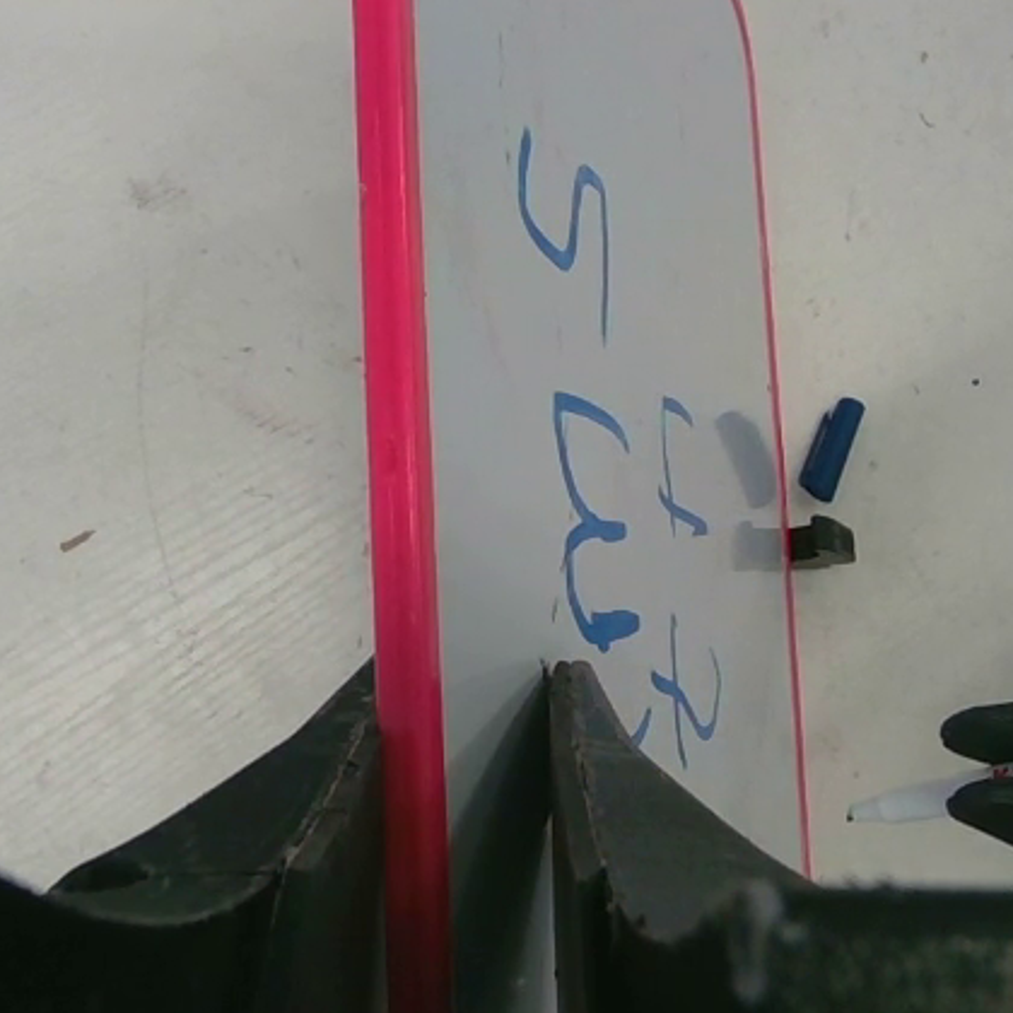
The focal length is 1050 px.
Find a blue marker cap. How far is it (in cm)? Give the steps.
Location: (823, 469)
Opposite edges: (813, 494), (848, 399)
Size in pixels = √((848 - 813)² + (494 - 399)²) = 101 px
Real size ≈ 4.1 cm
Depth = focal length × real size / size in pixels = 1050 × 4.1 / 101 = 42.6 cm
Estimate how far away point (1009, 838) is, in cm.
22.4
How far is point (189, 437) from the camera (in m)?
0.371
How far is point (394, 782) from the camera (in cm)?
11.6
